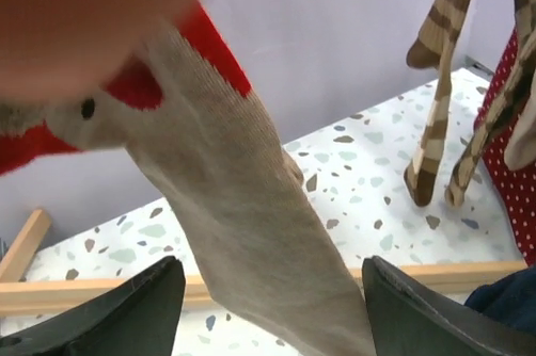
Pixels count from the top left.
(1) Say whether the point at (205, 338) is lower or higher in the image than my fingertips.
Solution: lower
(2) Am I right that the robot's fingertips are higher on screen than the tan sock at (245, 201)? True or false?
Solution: false
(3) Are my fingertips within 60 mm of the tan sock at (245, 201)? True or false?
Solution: true
